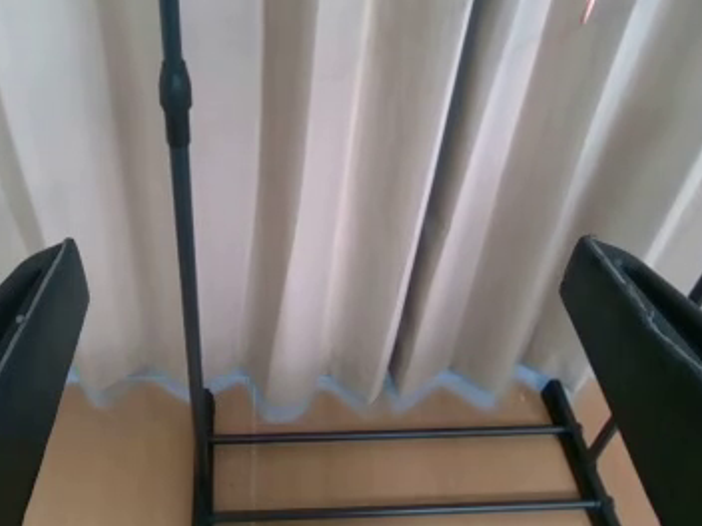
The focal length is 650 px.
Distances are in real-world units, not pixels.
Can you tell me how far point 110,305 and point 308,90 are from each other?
0.606 metres

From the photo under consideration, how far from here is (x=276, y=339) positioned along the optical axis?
1.234 metres

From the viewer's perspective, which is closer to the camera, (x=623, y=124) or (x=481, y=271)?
(x=623, y=124)

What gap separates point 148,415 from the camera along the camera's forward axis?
4.435ft

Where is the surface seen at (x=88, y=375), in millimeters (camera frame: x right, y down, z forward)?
(-551, 235, 1307)

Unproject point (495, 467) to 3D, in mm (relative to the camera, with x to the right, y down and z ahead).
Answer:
(289, 417, 1353)

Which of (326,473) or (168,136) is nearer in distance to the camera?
(168,136)

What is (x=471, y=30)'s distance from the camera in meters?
0.901

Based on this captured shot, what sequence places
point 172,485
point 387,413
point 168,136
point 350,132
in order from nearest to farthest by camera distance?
1. point 168,136
2. point 350,132
3. point 172,485
4. point 387,413

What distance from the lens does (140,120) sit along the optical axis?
954 millimetres

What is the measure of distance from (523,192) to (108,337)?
32.68 inches

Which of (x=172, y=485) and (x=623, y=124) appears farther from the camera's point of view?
(x=172, y=485)

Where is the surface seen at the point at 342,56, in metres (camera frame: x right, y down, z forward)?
(-0.016, -0.279, 0.900)

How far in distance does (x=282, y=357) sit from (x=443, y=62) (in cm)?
64.0

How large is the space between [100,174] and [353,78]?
0.431 meters

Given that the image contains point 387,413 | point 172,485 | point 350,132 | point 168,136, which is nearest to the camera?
point 168,136

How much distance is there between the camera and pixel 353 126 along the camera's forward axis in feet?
3.293

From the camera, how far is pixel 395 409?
1433 mm

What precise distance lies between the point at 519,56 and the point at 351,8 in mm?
243

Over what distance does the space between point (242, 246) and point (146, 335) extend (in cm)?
33.8

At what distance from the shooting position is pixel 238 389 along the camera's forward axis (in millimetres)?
1421

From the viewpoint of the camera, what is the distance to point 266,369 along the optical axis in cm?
130.5

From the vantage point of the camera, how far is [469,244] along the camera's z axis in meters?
1.171
